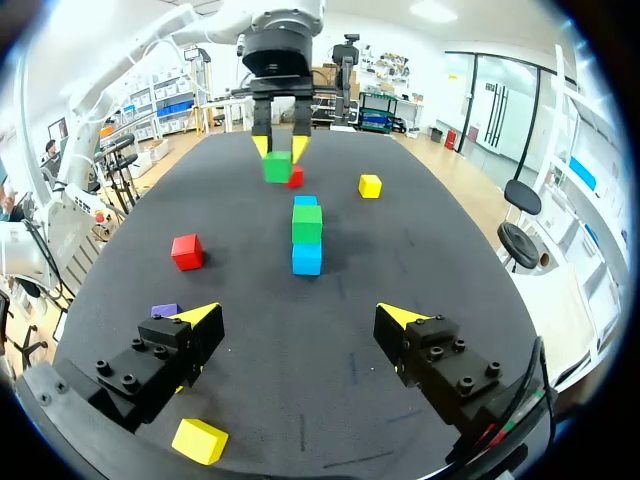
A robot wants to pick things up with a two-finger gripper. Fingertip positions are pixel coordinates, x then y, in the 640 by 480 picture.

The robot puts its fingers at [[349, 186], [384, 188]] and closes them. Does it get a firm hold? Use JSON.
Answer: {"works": true}

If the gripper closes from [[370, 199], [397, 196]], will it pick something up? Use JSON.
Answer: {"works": false, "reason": "slips"}

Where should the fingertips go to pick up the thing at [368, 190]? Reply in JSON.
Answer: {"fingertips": [[355, 189], [382, 191]]}

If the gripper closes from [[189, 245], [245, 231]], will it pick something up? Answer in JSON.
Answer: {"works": false, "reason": "finger_hits_object"}

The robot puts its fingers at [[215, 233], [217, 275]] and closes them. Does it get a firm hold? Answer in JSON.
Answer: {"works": false, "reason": "misses"}

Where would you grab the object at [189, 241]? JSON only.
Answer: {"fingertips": [[172, 261], [210, 254]]}

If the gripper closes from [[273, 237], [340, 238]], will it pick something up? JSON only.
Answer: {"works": true}

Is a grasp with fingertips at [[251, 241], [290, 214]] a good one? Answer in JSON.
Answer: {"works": false, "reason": "misses"}

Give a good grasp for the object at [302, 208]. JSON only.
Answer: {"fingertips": [[283, 241], [330, 241]]}

